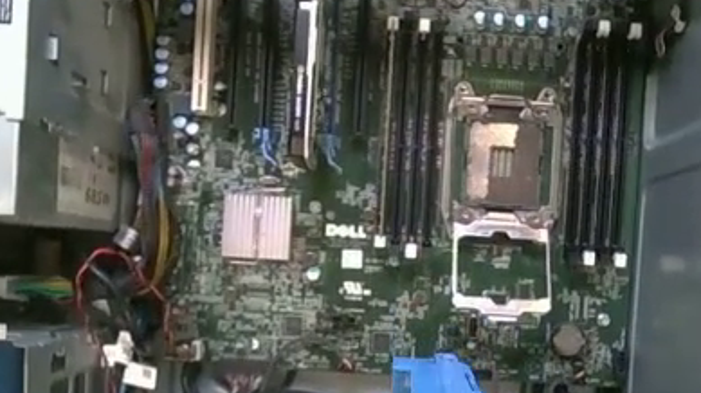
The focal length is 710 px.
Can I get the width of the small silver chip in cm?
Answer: 4.3 cm, roughly.
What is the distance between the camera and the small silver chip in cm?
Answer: It's about 45.5 cm away.
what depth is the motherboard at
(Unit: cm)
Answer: Looks like 46.0 cm.
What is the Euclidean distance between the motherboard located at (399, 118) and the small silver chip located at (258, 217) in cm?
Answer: I'd say 11.2 cm.
